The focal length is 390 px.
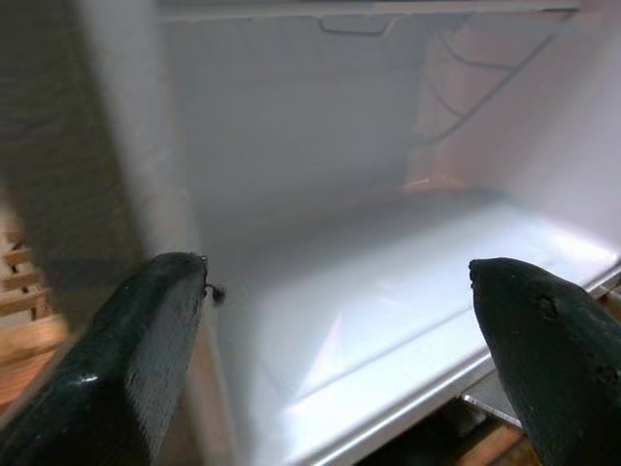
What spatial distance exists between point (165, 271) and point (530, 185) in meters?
0.39

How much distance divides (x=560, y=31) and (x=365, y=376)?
1.047 feet

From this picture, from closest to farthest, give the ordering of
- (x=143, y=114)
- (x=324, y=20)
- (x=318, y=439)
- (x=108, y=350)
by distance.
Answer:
(x=108, y=350) < (x=143, y=114) < (x=318, y=439) < (x=324, y=20)

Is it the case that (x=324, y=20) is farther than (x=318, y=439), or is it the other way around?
(x=324, y=20)

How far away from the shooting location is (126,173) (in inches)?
3.69

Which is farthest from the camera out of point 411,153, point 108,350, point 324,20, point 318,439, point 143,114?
point 411,153

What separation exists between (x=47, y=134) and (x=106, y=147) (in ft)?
0.04

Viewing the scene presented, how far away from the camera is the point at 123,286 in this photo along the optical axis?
0.250ft

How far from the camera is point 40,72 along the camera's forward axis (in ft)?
0.26

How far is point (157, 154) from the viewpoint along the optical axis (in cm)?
10.0

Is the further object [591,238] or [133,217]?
[591,238]

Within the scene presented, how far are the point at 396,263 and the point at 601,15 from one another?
24.7cm

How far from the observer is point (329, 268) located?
1.098 feet

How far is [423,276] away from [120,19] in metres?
0.29

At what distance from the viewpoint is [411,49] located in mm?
374

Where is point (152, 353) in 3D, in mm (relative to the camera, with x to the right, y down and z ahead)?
(-27, 22, 68)

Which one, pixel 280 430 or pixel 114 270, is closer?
pixel 114 270

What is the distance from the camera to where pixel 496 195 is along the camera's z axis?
1.366 feet

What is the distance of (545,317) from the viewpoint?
7.1 cm

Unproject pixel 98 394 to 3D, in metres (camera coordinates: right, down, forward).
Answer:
(-0.030, 0.024, 0.055)

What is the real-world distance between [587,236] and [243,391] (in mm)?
322

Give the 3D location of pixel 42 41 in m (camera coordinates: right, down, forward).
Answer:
(-0.052, -0.037, 0.077)

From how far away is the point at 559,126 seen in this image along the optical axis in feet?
1.14
